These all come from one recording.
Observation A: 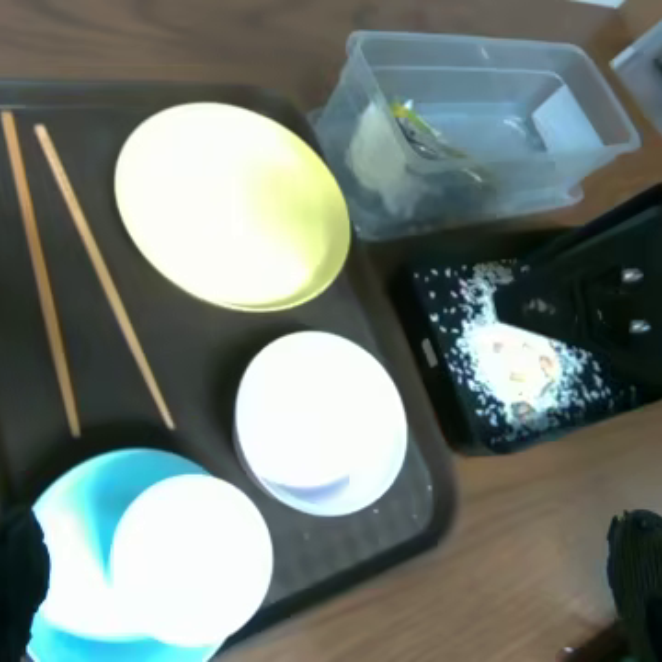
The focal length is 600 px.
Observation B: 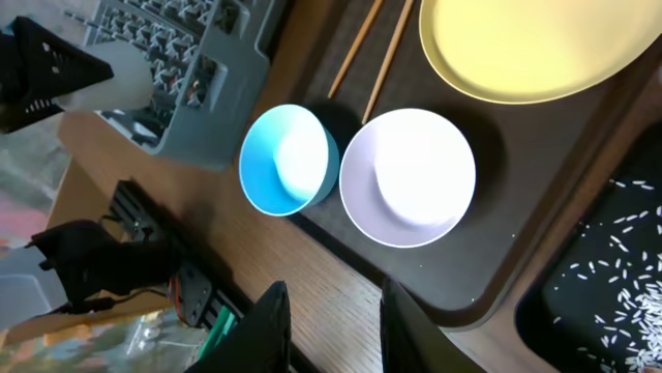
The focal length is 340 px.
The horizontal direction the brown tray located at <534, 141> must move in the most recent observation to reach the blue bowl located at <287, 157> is left.
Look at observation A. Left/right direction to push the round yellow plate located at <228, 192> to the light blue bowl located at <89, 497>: left.
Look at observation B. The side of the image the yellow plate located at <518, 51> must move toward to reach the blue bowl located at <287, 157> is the left.
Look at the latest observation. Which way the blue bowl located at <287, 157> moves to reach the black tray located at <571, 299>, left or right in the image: right.
